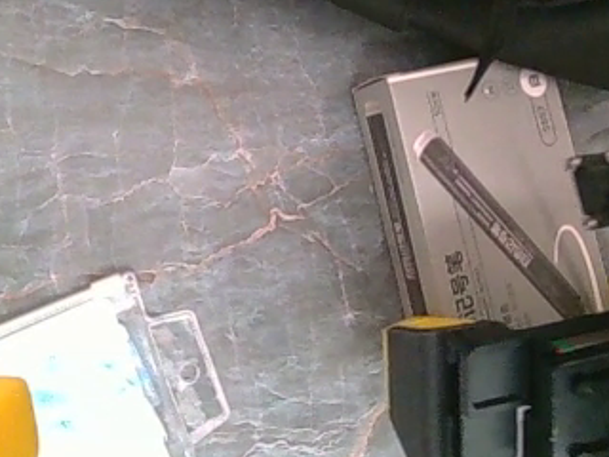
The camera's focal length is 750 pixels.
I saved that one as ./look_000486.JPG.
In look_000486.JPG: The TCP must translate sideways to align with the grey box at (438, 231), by 45 mm to the right.
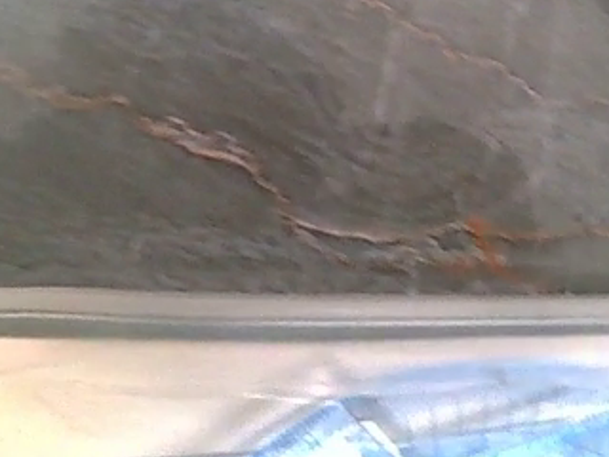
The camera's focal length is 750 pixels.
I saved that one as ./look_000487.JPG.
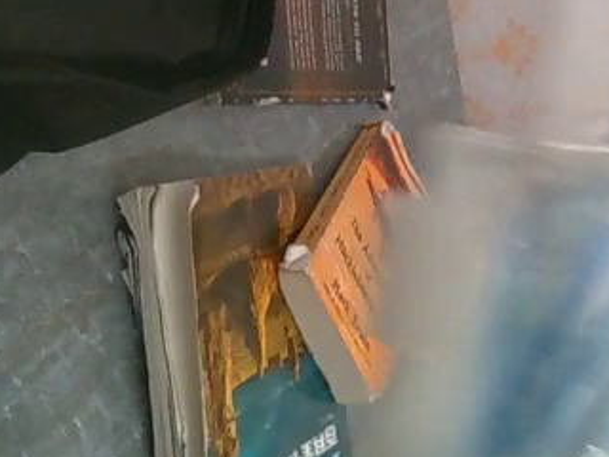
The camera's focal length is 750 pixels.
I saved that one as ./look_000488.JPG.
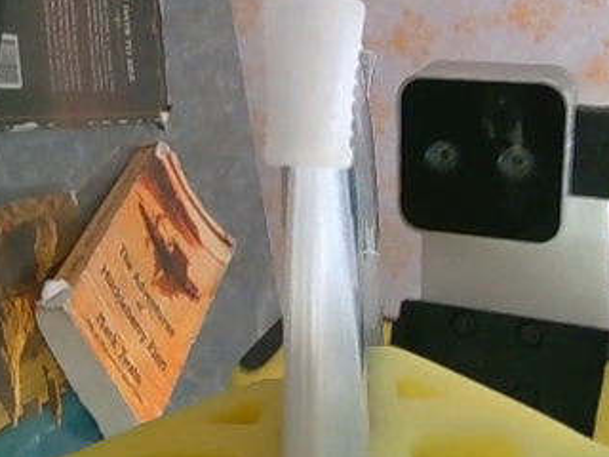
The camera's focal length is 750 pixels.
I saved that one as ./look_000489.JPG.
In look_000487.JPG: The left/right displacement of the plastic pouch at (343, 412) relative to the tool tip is 3 mm to the right.
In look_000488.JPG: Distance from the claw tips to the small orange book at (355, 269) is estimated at 381 mm.
